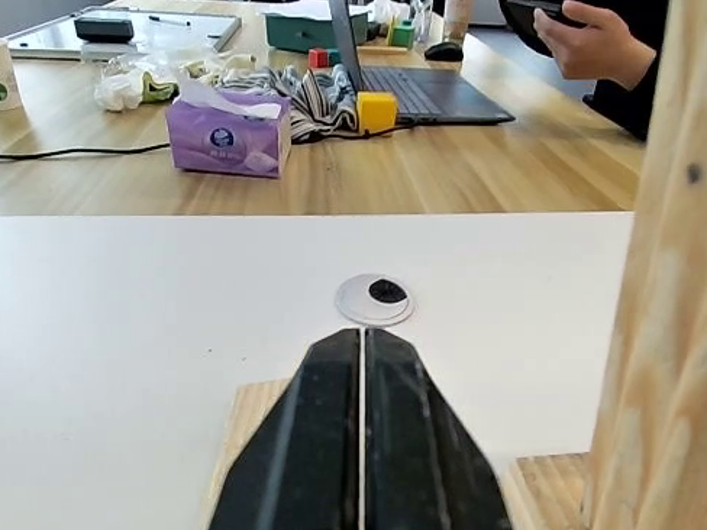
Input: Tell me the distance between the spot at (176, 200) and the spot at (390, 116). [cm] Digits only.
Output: 29.9
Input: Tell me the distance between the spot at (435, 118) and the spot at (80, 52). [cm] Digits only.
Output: 63.5
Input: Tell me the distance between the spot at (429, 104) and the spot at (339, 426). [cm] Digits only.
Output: 67.4
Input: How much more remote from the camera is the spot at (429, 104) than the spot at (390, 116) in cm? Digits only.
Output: 8.9
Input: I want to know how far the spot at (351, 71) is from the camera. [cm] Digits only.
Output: 68.6
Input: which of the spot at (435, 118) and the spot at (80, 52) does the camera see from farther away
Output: spot at (80, 52)
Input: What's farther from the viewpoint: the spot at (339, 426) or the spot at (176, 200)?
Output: spot at (176, 200)
